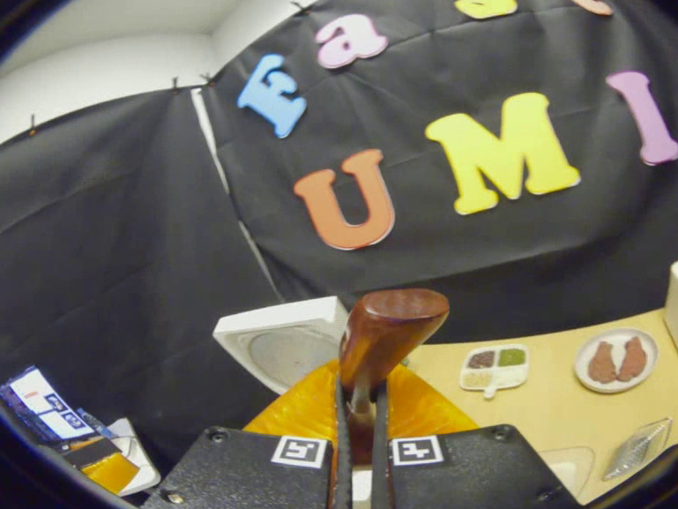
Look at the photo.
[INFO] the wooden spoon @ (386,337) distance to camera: 7.9 cm.
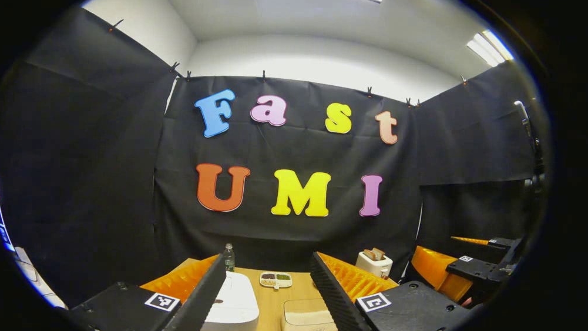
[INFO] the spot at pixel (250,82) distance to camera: 112.6 cm.
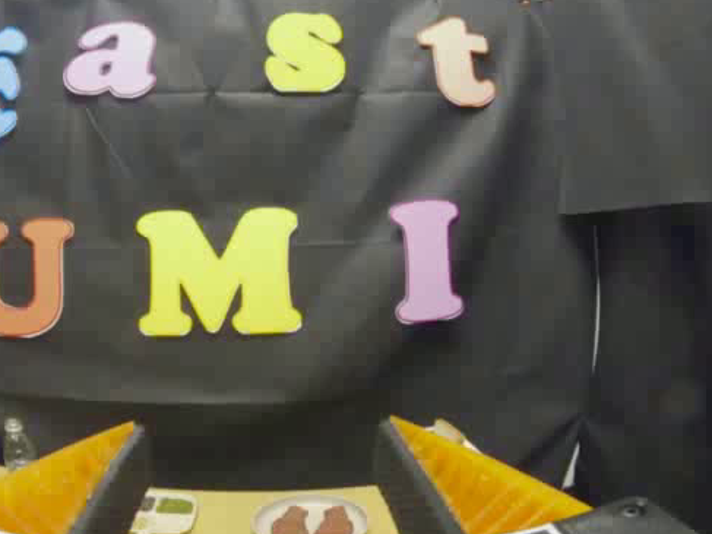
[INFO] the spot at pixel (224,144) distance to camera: 99.8 cm.
